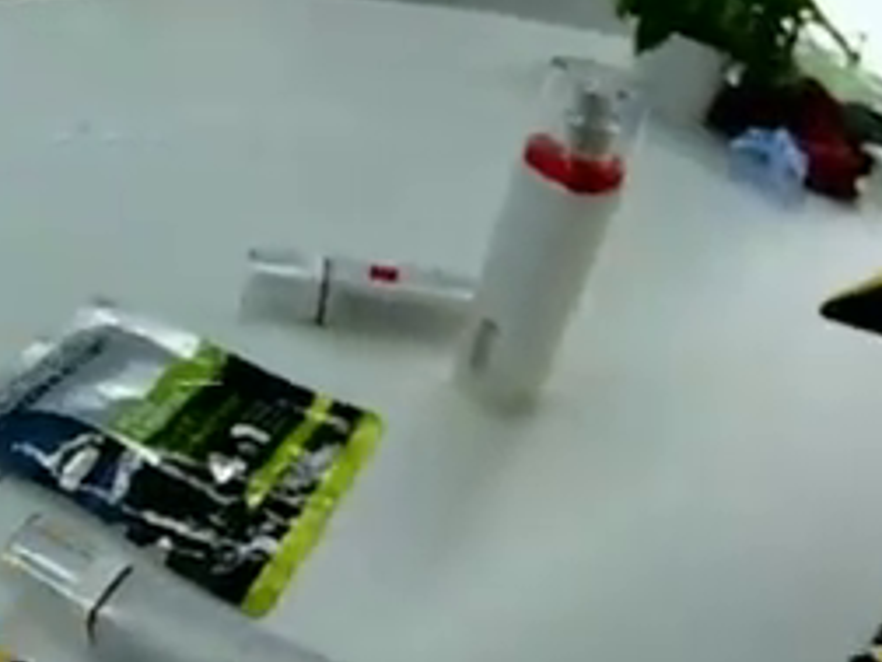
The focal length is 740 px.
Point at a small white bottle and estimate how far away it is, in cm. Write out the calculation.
Position in the image: (568, 180)
Edge pixels: (500, 217), (595, 254)
Size in the image = sqrt((595 - 500)**2 + (254 - 217)**2) = 102 px
True size ~ 4.4 cm
Depth = focal length * true size / size in the image = 740 * 4.4 / 102 = 31.9 cm
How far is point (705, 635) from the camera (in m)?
0.27
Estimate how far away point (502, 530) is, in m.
0.30
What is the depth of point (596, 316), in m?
0.46
